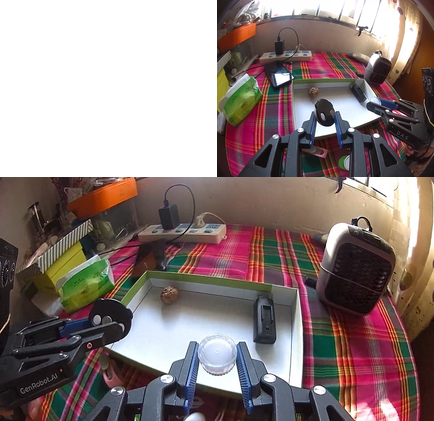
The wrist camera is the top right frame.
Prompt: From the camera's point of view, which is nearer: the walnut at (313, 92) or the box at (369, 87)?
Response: The walnut

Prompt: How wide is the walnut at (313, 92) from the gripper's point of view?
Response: About 2.5 cm

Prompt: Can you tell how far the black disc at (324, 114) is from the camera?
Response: About 11.0 cm

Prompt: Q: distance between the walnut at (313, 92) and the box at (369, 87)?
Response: About 18.5 cm

